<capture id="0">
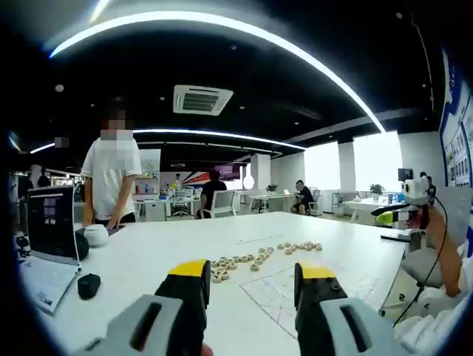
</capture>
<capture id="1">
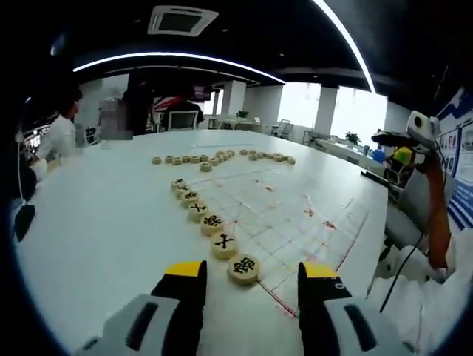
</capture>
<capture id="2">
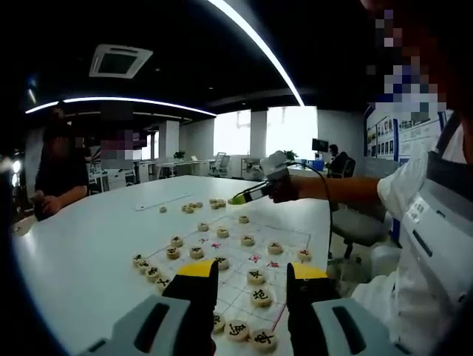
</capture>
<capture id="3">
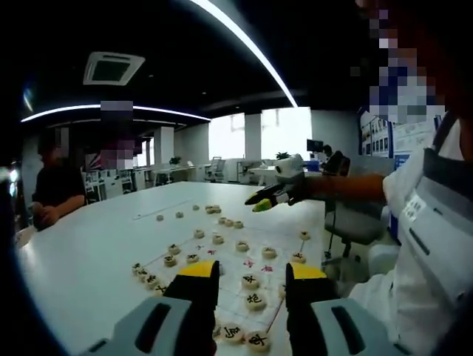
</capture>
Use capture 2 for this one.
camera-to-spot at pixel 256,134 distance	5.02 m.
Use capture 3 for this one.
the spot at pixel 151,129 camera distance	5.58 m.
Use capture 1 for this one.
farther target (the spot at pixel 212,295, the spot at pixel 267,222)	The spot at pixel 267,222.
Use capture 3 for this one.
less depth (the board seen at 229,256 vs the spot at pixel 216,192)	The board seen at 229,256.
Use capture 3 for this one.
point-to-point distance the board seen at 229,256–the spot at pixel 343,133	4.78 m.
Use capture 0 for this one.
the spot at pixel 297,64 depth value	1.64 m.
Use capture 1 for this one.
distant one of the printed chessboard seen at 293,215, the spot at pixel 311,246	The printed chessboard seen at 293,215.
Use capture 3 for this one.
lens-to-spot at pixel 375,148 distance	2.34 m.
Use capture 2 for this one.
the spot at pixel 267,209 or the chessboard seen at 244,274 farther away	The spot at pixel 267,209.
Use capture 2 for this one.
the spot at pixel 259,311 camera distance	0.15 m.
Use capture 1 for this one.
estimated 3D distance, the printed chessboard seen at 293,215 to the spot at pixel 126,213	0.23 m.
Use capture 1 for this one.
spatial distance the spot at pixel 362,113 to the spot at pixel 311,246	5.04 m.
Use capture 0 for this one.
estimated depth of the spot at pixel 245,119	3.65 m.
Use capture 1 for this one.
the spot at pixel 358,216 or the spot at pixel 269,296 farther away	The spot at pixel 358,216.
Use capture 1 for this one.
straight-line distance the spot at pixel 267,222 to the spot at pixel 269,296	0.10 m.
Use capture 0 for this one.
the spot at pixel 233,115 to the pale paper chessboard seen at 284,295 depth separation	3.08 m.
